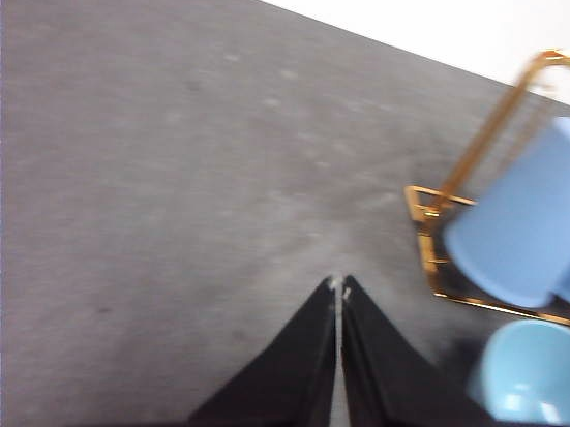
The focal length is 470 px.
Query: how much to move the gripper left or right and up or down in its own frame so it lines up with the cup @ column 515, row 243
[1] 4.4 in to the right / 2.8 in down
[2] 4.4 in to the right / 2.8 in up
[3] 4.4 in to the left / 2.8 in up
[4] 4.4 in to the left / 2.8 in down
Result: 1
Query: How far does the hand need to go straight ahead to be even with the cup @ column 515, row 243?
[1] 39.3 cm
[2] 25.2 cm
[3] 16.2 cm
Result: 3
